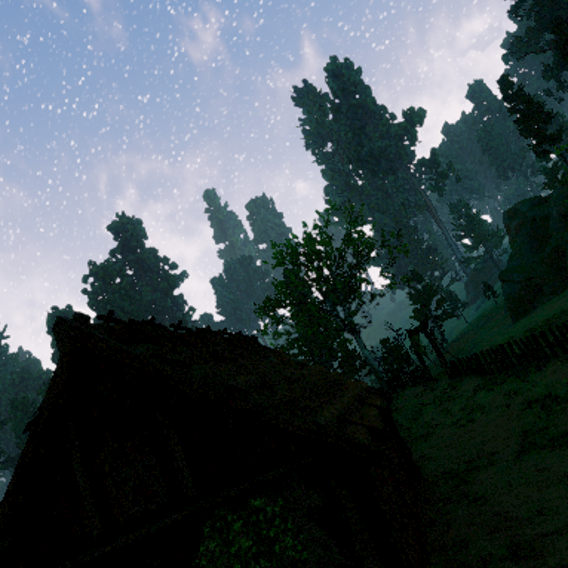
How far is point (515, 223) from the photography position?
62.3m

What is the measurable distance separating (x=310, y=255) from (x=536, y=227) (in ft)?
113

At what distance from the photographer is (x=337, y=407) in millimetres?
11026

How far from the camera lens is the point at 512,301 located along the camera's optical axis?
4812 centimetres

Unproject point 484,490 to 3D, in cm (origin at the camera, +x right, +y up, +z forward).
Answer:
(599, -607, 1442)

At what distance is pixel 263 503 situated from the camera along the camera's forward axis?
334 inches

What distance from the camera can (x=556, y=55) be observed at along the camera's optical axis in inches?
2729

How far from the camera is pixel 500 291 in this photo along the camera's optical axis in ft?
251

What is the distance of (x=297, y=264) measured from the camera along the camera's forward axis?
134ft

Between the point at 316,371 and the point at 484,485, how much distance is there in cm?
646

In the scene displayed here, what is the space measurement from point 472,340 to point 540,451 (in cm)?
4446

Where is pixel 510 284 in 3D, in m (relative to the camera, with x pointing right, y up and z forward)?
(23.45, 0.15, 48.61)

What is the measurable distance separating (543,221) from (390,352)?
2451 centimetres

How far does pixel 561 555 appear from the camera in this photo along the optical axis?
9.21 m

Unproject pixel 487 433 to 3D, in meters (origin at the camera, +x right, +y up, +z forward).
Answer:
(8.19, -5.93, 19.31)

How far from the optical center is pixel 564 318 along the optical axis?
29516mm
